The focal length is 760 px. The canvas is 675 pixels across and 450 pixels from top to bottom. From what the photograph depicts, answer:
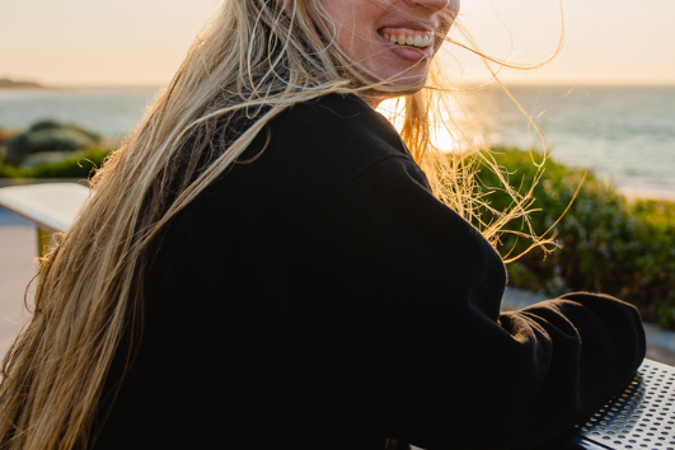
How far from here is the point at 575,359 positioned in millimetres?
994

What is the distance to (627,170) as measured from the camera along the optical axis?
3615 centimetres

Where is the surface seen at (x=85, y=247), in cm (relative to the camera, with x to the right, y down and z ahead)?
(-38, 3, 123)

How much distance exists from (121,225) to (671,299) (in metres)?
3.66

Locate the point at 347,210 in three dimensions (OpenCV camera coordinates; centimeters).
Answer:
(1, -2, 91)

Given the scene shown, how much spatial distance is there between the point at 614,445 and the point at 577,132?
58.1 meters

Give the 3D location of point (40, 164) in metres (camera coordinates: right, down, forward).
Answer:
(-4.89, -1.03, 13.42)

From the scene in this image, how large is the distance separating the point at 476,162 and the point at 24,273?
5864 millimetres

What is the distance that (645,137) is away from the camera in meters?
50.7

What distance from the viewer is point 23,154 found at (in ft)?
68.3

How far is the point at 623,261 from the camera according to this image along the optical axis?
13.9 feet

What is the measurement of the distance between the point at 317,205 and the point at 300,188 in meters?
0.04

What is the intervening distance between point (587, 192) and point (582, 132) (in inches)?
2126

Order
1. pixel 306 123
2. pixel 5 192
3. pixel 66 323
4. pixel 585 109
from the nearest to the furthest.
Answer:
pixel 306 123, pixel 66 323, pixel 5 192, pixel 585 109

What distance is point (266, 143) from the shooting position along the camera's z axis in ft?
3.32

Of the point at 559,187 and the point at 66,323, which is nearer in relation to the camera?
the point at 66,323

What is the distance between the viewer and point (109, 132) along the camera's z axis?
65.3 metres

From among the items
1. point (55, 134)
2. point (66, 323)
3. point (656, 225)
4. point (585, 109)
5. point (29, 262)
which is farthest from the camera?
point (585, 109)

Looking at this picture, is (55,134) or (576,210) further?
(55,134)

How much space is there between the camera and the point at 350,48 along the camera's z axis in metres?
1.31

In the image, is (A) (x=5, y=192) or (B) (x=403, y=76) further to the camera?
(A) (x=5, y=192)

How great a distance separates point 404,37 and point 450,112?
495 mm

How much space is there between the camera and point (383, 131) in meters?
1.06
